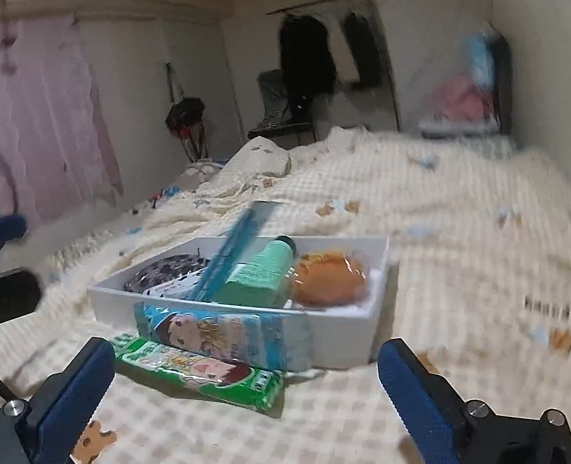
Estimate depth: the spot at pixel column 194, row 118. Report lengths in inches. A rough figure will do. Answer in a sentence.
Looking through the camera, the spot at pixel column 194, row 118 is about 89 inches away.
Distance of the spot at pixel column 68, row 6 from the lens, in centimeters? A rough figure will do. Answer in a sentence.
The spot at pixel column 68, row 6 lies at roughly 119 centimeters from the camera.
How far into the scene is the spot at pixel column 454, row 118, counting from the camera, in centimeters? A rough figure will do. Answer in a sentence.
The spot at pixel column 454, row 118 appears at a camera distance of 135 centimeters.
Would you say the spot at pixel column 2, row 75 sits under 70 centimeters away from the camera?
No
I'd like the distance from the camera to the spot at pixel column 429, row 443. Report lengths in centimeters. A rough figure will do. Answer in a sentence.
The distance between the lens and the spot at pixel column 429, row 443 is 7 centimeters.
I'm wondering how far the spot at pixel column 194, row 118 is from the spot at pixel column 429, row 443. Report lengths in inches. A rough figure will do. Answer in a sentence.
The distance of the spot at pixel column 429, row 443 from the spot at pixel column 194, row 118 is about 98 inches.
